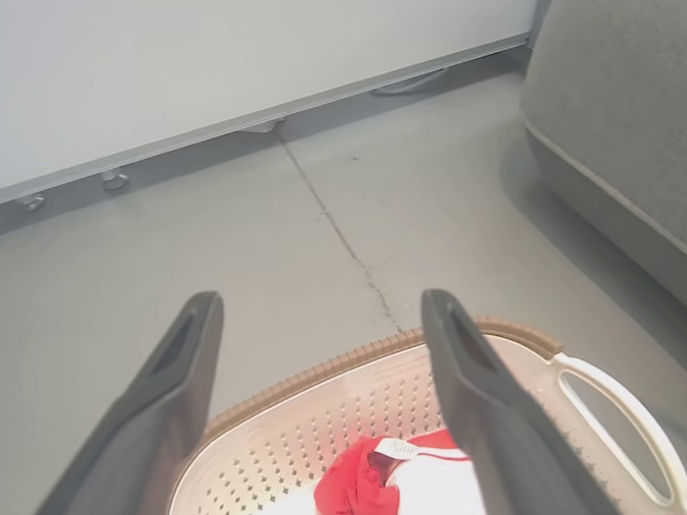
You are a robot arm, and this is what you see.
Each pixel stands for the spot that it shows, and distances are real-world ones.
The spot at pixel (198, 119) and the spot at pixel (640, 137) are 0.491m apart.
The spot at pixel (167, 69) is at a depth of 0.561m.
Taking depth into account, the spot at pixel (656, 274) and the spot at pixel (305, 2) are 0.487m apart.
